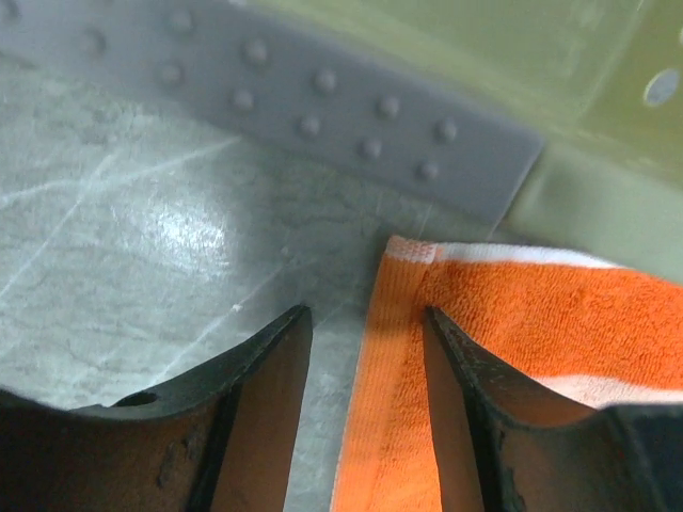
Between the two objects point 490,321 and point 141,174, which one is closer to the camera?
point 141,174

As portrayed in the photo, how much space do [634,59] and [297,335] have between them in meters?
0.116

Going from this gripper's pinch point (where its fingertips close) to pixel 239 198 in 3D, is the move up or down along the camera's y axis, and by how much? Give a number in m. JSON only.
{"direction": "up", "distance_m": 0.035}

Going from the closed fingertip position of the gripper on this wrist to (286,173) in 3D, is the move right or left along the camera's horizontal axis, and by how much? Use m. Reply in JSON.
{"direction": "left", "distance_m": 0.023}

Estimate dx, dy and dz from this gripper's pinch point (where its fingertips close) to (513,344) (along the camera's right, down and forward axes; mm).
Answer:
(54, 13, 11)

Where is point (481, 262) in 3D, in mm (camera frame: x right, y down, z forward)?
(46, 2, 146)

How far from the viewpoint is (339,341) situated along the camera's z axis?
160mm

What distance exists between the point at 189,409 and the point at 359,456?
13.0 cm

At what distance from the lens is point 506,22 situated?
11.7 centimetres

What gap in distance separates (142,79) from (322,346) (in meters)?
0.128

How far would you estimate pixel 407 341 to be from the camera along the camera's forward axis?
15.8cm

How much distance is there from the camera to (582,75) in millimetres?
124

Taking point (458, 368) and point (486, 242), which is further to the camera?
point (486, 242)

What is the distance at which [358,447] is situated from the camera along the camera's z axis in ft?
0.588

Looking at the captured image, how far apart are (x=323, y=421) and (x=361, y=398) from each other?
19 millimetres

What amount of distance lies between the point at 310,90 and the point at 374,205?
0.096 m

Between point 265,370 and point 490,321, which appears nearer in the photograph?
point 265,370

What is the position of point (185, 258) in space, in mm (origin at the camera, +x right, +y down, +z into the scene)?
(-46, 1, 142)

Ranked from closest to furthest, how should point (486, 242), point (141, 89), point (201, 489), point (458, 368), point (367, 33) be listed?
point (141, 89), point (201, 489), point (458, 368), point (367, 33), point (486, 242)

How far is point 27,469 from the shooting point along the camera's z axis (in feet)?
0.124

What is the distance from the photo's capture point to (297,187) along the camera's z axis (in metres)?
0.134

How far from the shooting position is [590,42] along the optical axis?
12.0 cm

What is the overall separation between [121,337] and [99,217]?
41mm

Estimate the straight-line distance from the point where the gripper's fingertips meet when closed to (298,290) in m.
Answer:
0.023

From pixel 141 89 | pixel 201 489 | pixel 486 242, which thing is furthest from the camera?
pixel 486 242

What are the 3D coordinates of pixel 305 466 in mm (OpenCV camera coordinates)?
(-14, 85, 187)

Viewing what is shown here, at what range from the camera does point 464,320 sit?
6.08 inches
